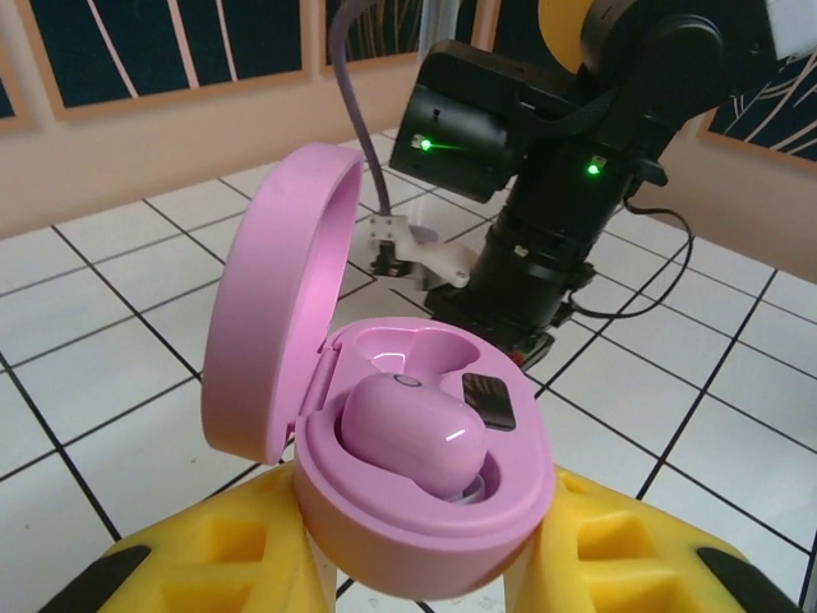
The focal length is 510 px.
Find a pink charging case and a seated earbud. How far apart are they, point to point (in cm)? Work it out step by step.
Pink charging case: at (278, 379), depth: about 6.6 cm
Seated earbud: at (410, 428), depth: about 6.8 cm
Difference across the image: about 1.9 cm
Depth difference = 6.8 - 6.6 = 0.2 cm
Total distance = sqrt(difference across the image^2 + depth difference^2) = sqrt(1.9^2 + 0.2^2) = 1.9 cm
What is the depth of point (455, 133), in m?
0.25
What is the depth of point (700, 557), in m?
0.06
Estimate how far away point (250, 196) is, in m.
0.63
